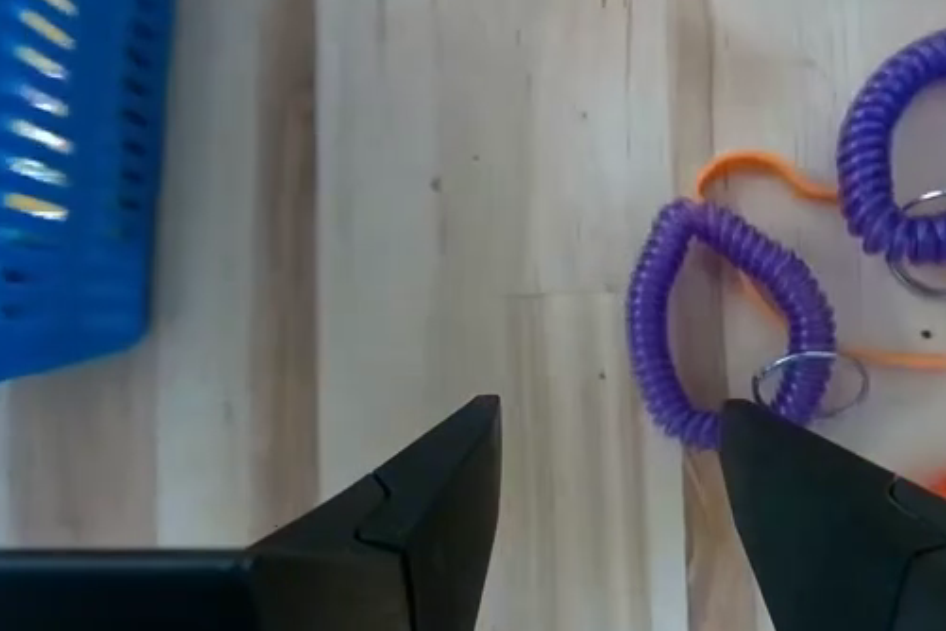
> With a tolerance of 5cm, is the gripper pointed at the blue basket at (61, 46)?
no
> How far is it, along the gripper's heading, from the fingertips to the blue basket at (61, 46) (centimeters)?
about 3.8cm
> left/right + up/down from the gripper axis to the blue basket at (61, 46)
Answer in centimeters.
left 11.0cm and up 6.7cm
